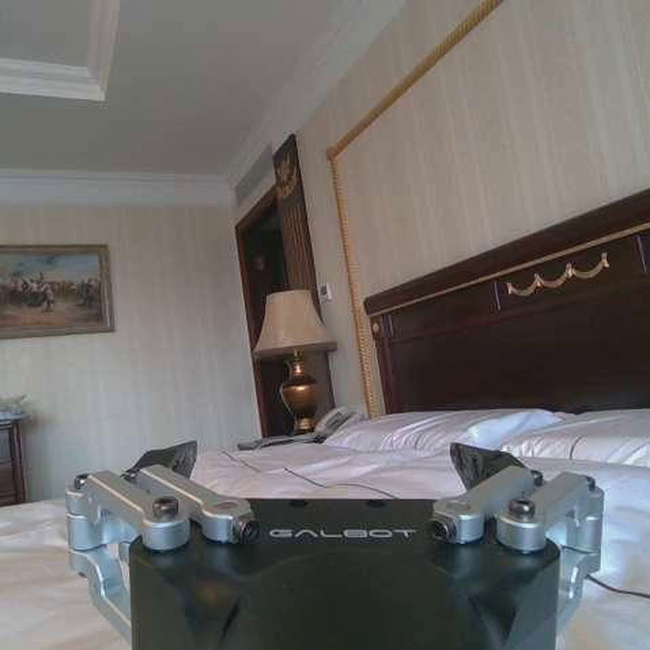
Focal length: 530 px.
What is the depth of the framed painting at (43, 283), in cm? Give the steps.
True span ≈ 60.6 cm
Endpoints: (41, 245), (47, 335)
Apparent span = √((47 - 41)² + (335 - 245)²) = 90 px
Distance = focal length × true span / apparent span = 530 × 60.6 / 90 = 356.9 cm
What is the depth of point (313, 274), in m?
3.008
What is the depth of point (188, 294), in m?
3.927
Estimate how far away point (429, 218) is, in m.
2.076
